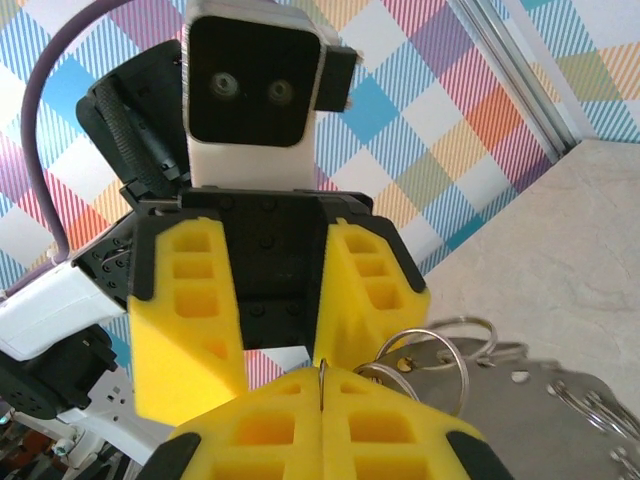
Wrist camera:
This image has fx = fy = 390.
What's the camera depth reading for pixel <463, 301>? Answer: About 61.7 centimeters
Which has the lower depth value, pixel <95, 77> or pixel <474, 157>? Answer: Pixel <95, 77>
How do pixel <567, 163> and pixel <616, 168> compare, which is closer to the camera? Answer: Pixel <616, 168>
